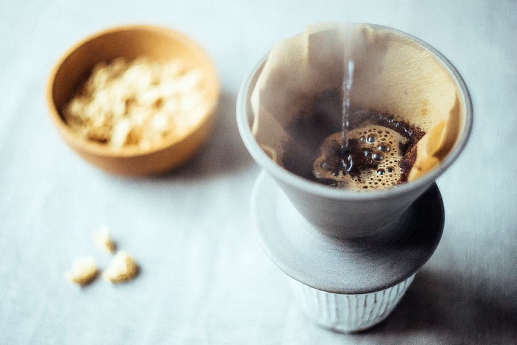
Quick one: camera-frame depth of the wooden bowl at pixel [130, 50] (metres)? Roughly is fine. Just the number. 0.56
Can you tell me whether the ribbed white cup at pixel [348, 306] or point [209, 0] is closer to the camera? ribbed white cup at pixel [348, 306]
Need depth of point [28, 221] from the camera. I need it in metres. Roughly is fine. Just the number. 0.51
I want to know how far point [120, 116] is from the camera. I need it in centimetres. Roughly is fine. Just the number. 52
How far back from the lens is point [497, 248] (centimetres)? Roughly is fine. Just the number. 48
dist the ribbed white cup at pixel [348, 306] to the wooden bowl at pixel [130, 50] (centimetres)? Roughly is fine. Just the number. 26
